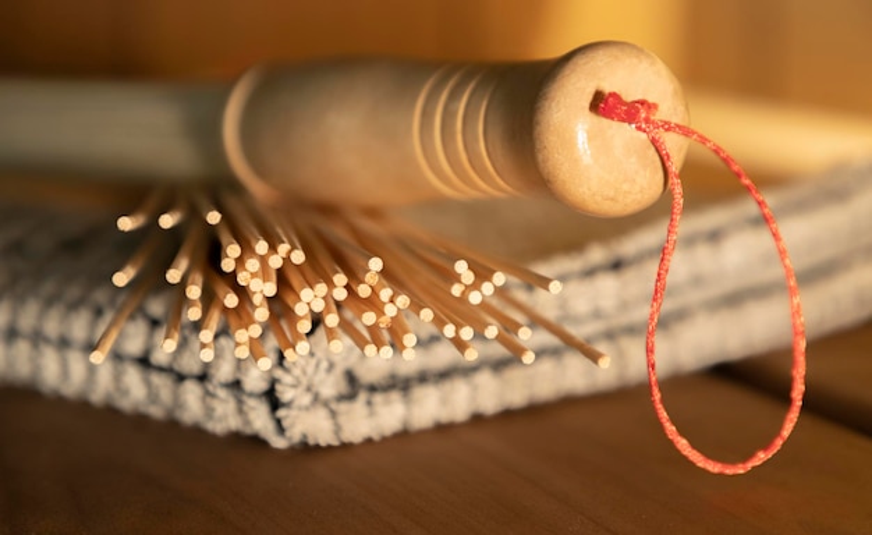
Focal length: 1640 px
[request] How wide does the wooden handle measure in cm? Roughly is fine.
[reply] 3 centimetres
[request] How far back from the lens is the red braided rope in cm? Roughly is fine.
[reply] 32 centimetres
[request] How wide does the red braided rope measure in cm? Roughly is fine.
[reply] 3 centimetres
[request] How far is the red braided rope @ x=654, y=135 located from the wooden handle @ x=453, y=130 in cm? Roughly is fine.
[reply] 5 centimetres
